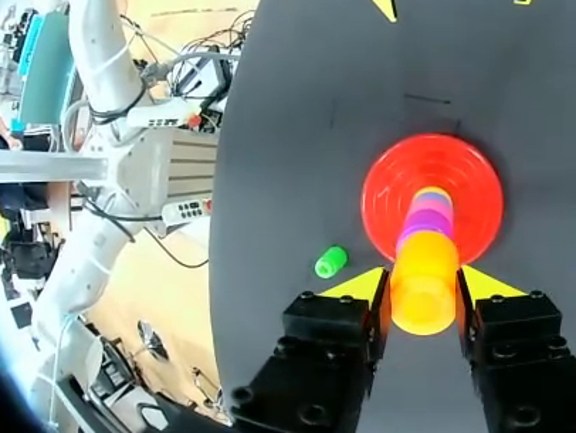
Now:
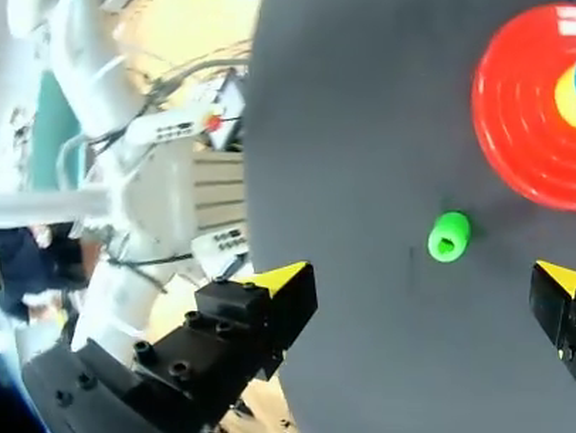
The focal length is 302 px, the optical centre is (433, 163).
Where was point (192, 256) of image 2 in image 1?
[160, 218]
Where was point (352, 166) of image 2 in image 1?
[285, 201]
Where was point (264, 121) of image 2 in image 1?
[234, 148]
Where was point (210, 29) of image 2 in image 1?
out of view
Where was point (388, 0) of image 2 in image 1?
[332, 91]
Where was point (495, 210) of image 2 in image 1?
[364, 253]
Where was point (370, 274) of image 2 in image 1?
[284, 268]
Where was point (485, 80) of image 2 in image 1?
[372, 178]
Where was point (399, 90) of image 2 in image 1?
[323, 162]
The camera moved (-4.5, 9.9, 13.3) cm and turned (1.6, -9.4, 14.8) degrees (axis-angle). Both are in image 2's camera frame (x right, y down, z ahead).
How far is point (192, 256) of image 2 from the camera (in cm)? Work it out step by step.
Match in image 1: (160, 218)
Lens distortion: too large to triangulate
Estimated depth ≈ 34.7 cm
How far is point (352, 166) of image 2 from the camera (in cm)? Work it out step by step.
Match in image 1: (285, 201)
Lens distortion: too large to triangulate
Estimated depth ≈ 25.5 cm
